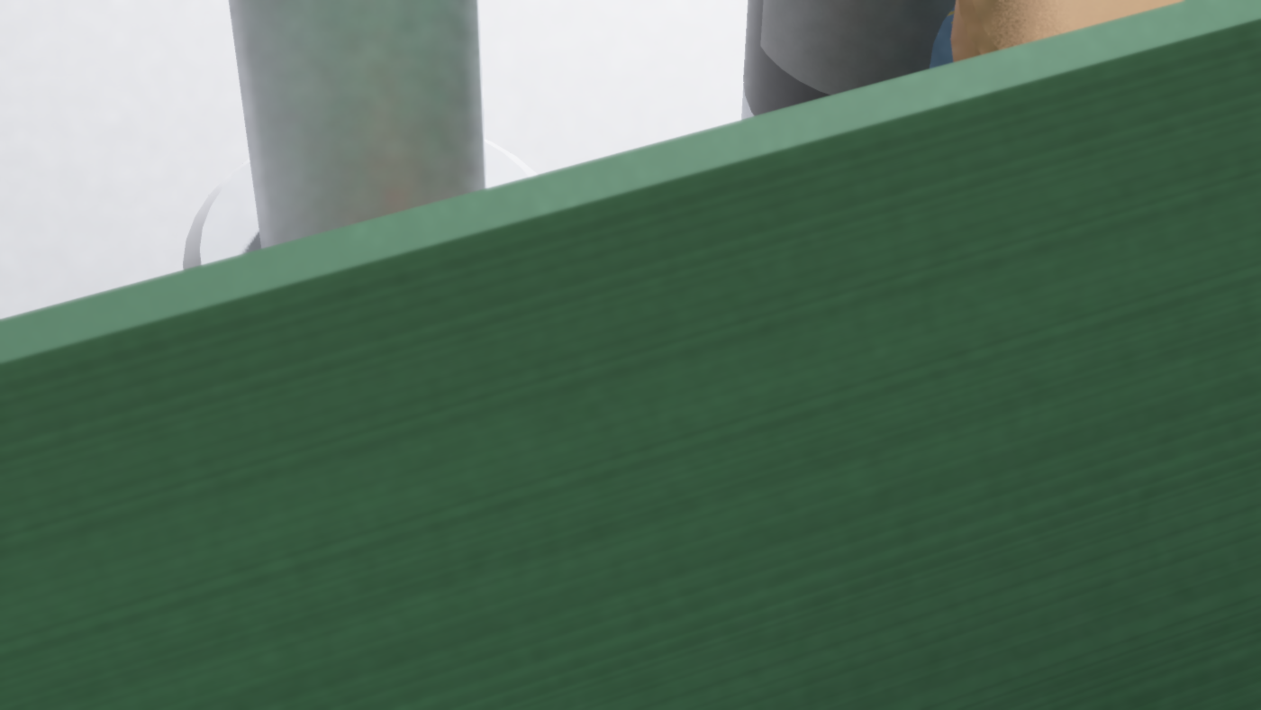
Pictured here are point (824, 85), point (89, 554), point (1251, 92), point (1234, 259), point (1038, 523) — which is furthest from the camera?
point (824, 85)

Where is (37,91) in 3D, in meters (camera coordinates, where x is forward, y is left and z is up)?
(0.630, 0.143, 0.063)

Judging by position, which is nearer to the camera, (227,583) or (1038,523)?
(227,583)

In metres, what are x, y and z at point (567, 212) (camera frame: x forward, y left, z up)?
(0.295, 0.007, 0.016)

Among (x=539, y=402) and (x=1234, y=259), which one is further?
(x=1234, y=259)

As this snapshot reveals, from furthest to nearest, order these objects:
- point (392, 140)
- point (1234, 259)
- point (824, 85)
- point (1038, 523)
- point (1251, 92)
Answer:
point (824, 85) → point (392, 140) → point (1038, 523) → point (1234, 259) → point (1251, 92)

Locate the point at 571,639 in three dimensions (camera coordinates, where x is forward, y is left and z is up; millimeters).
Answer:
(355, 8, -39)

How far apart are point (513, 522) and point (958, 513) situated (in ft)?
0.237

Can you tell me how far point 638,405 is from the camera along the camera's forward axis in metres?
0.324

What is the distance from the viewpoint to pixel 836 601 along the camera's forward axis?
0.374 metres

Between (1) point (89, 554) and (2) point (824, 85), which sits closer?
(1) point (89, 554)

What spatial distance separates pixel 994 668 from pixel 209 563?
0.142 meters

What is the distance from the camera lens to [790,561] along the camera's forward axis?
1.189ft

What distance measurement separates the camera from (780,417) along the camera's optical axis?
1.107 ft

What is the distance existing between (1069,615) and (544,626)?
0.095 metres

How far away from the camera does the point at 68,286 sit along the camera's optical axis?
1.925 ft

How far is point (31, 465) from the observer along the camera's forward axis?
0.290 metres

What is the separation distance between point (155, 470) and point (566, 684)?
0.085 metres

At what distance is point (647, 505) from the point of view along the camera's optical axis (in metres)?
0.340

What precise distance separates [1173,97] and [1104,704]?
139 mm

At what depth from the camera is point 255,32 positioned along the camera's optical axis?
48.6cm

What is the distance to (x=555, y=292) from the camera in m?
0.303

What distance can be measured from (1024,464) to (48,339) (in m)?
0.148
